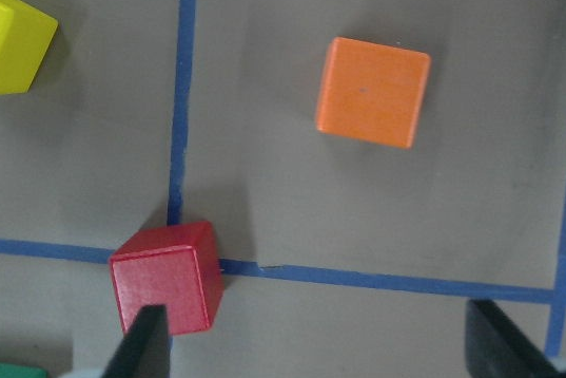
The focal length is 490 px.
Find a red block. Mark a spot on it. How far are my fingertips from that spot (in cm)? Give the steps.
Where the fingertips would meet: pixel (313, 313), depth ≈ 16.0 cm
Red block: pixel (166, 265), depth ≈ 26.3 cm
Ahead = object depth - fingertip depth = 26.3 - 16.0 = 10.3 cm
Right of the fingertips ≈ -7.1 cm
Down from the fingertips ≈ 1.1 cm
Straight-line distance = √(ahead² + right² + down²) = √(10.3² + (-7.1)² + 1.1²) = 12.6 cm
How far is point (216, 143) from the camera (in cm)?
30.3
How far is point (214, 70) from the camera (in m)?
0.30
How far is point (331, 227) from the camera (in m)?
0.31
